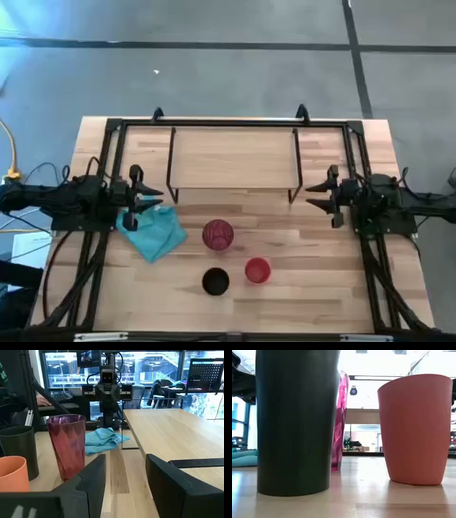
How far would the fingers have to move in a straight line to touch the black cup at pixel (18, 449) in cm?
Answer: 33.0 cm
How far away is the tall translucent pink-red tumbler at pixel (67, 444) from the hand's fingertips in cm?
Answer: 25.5 cm
